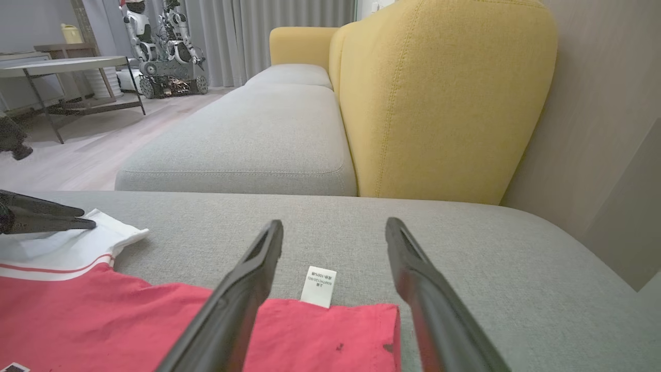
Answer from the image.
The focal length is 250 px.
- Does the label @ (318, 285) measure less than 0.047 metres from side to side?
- yes
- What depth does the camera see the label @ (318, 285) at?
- 23.2 centimetres
